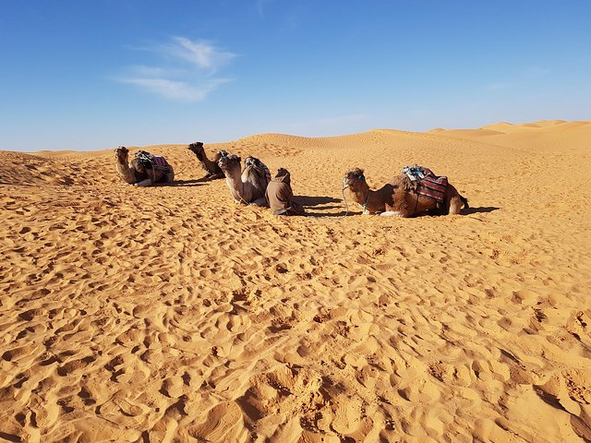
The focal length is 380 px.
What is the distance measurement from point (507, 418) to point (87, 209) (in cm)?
752

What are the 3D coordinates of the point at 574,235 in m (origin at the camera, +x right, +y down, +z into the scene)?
(4.75, 0.24, 6.30)

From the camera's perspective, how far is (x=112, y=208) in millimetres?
7731

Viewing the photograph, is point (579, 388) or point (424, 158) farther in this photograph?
point (424, 158)

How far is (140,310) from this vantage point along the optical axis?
4136 mm

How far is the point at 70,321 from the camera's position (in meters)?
3.88

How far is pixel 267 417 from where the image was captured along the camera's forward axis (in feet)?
8.68

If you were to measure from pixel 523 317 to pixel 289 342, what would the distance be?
2410 millimetres

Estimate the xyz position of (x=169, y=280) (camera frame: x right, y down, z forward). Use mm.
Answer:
(-1624, 756, 4877)

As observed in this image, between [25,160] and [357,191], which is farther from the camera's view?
[25,160]

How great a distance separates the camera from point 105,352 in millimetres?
3406

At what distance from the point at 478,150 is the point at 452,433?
2187 cm

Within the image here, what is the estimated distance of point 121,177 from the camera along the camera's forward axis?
499 inches

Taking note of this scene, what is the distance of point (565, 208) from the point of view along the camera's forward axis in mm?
8316

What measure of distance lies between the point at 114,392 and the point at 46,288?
2302mm

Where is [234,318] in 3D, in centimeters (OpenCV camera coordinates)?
(-65, 103, 397)

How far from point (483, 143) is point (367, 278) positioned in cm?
2454

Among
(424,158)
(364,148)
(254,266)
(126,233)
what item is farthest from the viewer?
(364,148)

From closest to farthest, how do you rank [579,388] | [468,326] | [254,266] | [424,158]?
[579,388]
[468,326]
[254,266]
[424,158]

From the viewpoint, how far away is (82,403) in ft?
9.11

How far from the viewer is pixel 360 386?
2.92m

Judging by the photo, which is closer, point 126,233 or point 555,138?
point 126,233

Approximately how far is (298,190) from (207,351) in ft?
29.3
